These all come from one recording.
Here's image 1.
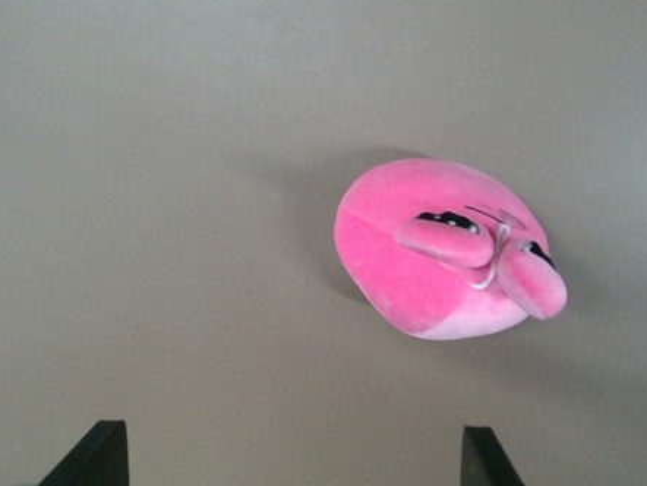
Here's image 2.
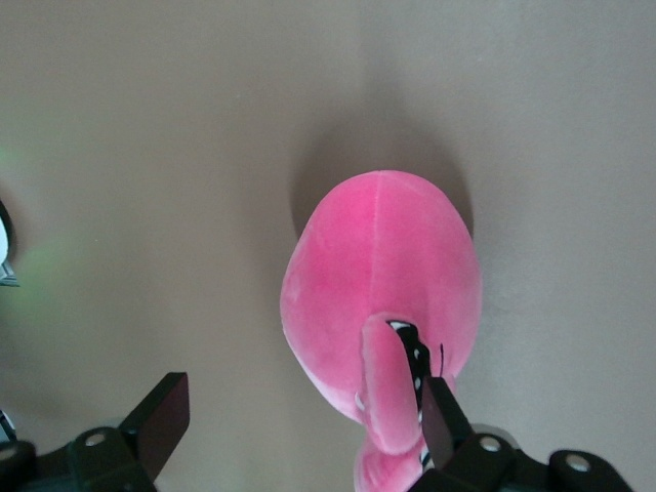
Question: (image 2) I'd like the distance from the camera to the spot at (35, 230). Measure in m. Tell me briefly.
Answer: I'd estimate 0.468 m.

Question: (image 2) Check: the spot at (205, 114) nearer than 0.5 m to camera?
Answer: Yes.

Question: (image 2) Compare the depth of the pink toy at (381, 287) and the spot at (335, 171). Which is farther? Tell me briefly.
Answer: That's the spot at (335, 171).

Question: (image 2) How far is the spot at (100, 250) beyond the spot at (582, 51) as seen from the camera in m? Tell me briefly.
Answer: Depth difference is 0.206 m.

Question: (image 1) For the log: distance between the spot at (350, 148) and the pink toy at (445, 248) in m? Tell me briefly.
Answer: ~0.203 m

